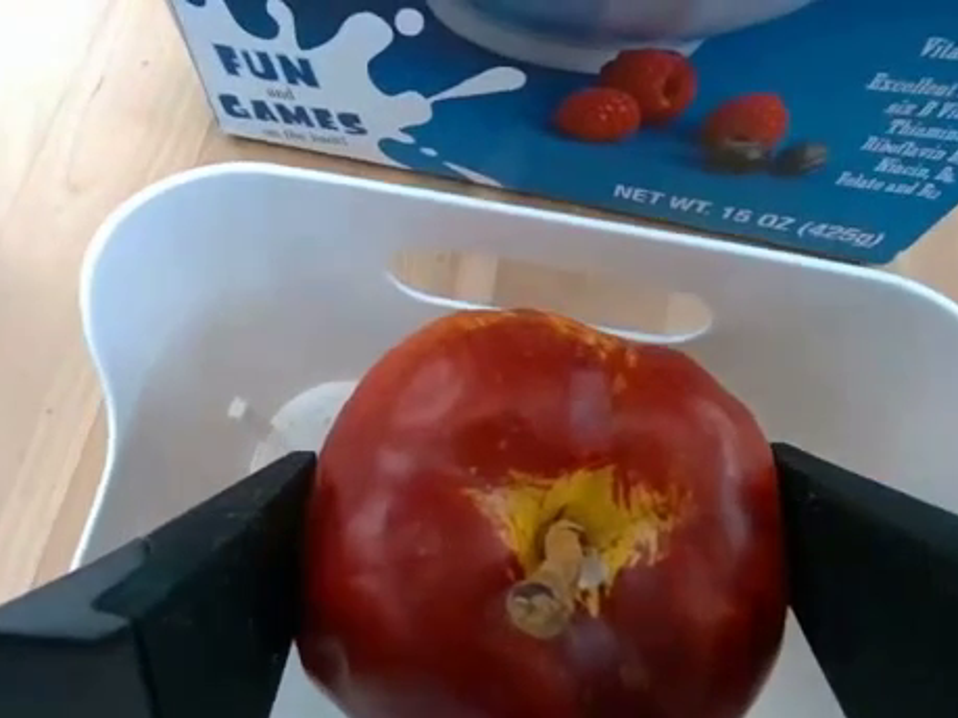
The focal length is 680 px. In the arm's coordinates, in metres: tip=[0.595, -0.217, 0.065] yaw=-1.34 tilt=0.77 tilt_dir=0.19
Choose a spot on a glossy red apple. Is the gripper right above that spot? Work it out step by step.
Glossy red apple: at (541, 512)
Spot straight below the gripper: (530, 487)
Gap right in the image ~ -0.003 m
Gap up in the image ~ -0.011 m
Image right, in the arm's axes = (cos(yaw), sin(yaw)) = (cos(-1.34), sin(-1.34)) = (0.229, -0.973)
Image up, in the arm's axes = (-sin(yaw), cos(yaw)) = (0.973, 0.229)
Move = gap right * image right + gap up * image up = -0.003 * (0.229, -0.973) + (-0.011) * (0.973, 0.229) = (-0.011, 0.000) m
Target = tip + move = (0.595, -0.217) + (-0.011, 0.000) = (0.584, -0.217) m
Length of the move = sqrt((-0.011)**2 + 0.000**2) = 0.011 m
Lined up (within 0.02 m)? 0.011 < 0.02, so yes
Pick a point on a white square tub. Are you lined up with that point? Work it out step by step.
White square tub: at (165, 272)
Spot straight below the gripper: (530, 487)
Gap right in the image ~ -0.059 m
Gap up in the image ~ 0.031 m
Image right, in the arm's axes = (cos(yaw), sin(yaw)) = (cos(-1.34), sin(-1.34)) = (0.229, -0.973)
Image up, in the arm's axes = (-sin(yaw), cos(yaw)) = (0.973, 0.229)
Move = gap right * image right + gap up * image up = -0.059 * (0.229, -0.973) + 0.031 * (0.973, 0.229) = (0.017, 0.065) m
Target = tip + move = (0.595, -0.217) + (0.017, 0.065) = (0.612, -0.152) m
Length of the move = sqrt(0.017**2 + 0.065**2) = 0.067 m
Lined up (within 0.02 m)? 0.067 >= 0.02, so no
